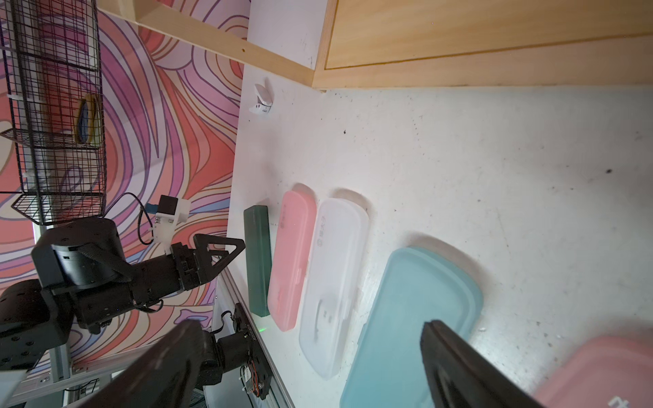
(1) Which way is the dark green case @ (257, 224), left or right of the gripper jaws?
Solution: Left.
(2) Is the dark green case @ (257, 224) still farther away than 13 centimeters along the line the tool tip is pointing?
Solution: Yes.
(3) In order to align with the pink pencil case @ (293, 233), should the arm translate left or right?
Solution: Left.
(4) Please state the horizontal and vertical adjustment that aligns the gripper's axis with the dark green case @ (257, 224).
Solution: 11.7 centimeters to the left; 14.5 centimeters down.
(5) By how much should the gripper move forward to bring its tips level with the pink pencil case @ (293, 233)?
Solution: 23.6 centimeters.
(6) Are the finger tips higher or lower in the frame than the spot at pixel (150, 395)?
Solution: Higher.
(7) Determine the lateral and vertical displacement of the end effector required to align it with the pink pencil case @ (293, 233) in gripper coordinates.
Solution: 3.6 centimeters to the left; 10.9 centimeters down.
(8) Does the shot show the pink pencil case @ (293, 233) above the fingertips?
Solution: Yes.
